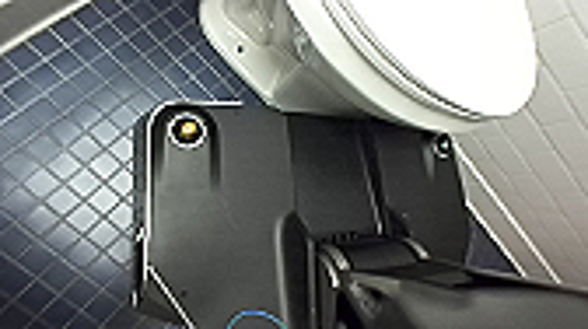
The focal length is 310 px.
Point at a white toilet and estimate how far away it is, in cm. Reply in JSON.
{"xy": [421, 64], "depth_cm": 44.2}
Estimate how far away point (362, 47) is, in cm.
43.4
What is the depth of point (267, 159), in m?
0.52
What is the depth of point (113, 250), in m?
0.67
